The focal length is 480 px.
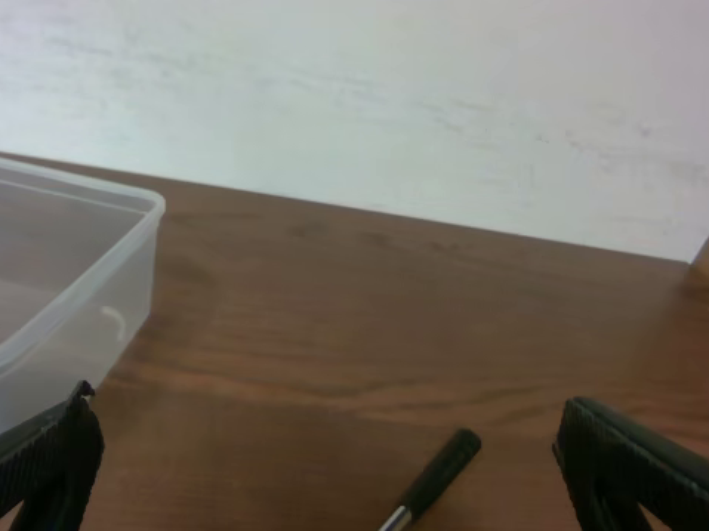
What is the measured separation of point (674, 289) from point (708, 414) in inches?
9.49

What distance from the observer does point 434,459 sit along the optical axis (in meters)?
0.311

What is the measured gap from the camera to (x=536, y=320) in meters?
0.482

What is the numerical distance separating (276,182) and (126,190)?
270 mm

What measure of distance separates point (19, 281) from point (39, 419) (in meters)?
0.356

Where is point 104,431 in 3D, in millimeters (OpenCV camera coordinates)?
(-148, 98, 275)

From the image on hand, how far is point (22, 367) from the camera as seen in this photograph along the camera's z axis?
0.673ft

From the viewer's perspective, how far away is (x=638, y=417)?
15.28 inches

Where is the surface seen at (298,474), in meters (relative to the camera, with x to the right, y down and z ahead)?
(-0.033, 0.122, 0.280)

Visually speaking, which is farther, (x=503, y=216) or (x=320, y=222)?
(x=503, y=216)

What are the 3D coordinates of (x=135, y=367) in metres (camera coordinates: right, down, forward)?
(-0.151, 0.070, 0.320)

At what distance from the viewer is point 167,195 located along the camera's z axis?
0.545m

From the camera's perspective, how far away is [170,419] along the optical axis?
0.292 meters

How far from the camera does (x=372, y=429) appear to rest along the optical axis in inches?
12.62

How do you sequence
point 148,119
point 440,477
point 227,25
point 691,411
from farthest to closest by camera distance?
point 148,119 → point 227,25 → point 691,411 → point 440,477

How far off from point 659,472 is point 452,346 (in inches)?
13.72

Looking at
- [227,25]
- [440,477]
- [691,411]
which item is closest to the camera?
[440,477]

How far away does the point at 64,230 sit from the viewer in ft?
1.128

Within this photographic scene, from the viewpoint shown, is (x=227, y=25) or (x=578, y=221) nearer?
(x=227, y=25)

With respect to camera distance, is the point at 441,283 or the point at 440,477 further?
the point at 441,283

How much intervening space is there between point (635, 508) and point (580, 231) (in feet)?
2.041

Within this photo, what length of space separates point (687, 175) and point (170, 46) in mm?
627

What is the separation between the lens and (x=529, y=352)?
0.433 m
